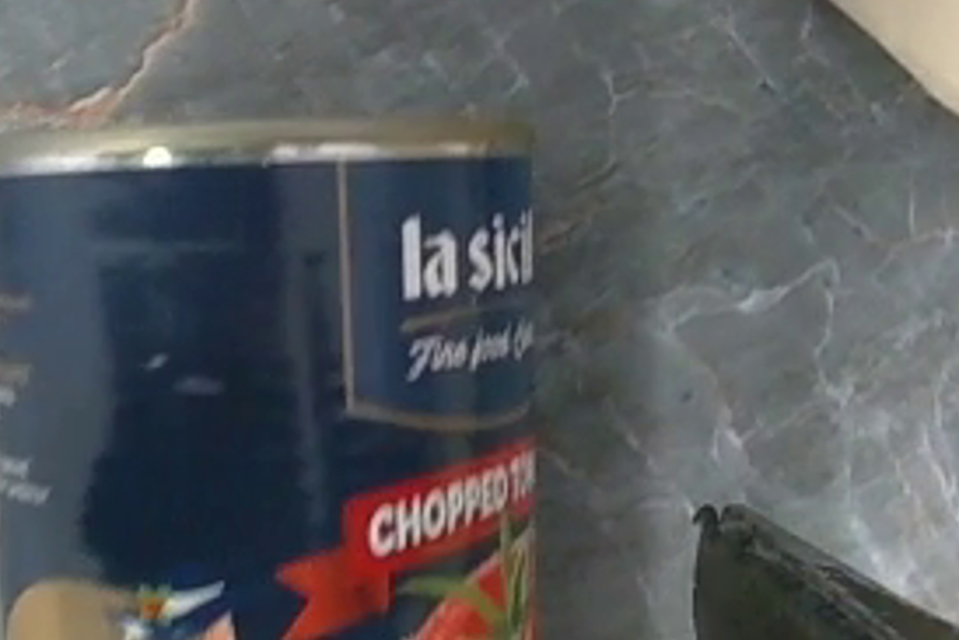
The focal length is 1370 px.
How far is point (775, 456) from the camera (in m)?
0.20
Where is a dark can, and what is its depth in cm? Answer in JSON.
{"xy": [257, 326], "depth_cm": 15.0}
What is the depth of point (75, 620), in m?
0.16
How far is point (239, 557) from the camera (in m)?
0.15
